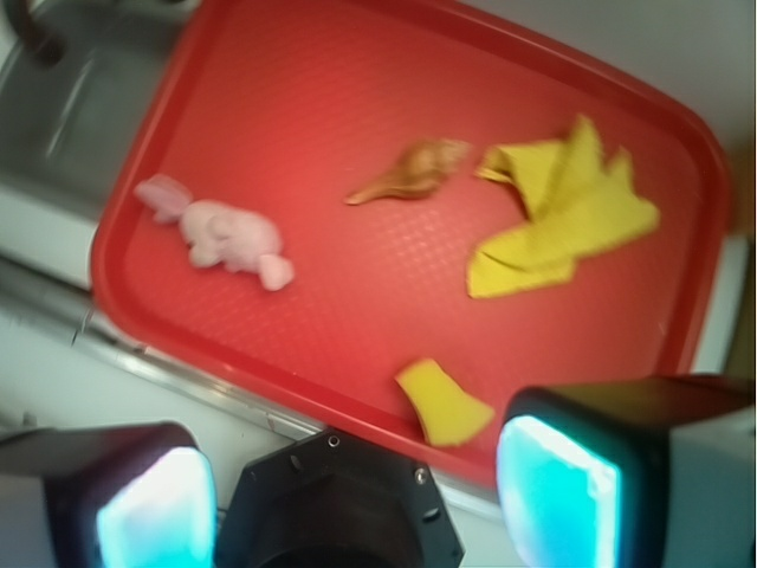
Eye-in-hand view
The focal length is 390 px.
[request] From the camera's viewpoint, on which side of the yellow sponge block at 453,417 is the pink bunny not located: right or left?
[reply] right
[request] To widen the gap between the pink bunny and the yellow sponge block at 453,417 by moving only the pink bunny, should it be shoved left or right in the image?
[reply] left
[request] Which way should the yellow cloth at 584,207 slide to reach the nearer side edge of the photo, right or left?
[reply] right
